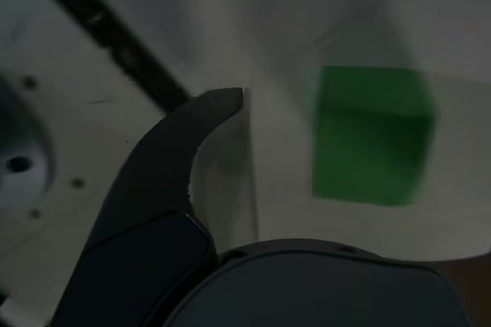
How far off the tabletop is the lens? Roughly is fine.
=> Approximately 15 cm.
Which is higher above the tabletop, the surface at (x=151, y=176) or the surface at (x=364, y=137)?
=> The surface at (x=151, y=176).
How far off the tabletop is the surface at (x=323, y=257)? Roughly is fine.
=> Approximately 11 cm.
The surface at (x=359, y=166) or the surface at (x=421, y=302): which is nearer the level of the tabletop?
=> The surface at (x=359, y=166).
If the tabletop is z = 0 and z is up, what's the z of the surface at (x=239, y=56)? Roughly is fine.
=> Approximately 0 cm.
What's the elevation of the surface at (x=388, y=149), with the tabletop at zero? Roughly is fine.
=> Approximately 4 cm.
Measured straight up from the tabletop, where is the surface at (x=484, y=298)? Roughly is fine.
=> Approximately 11 cm.
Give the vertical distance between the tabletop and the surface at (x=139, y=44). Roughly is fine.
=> Approximately 0 cm.
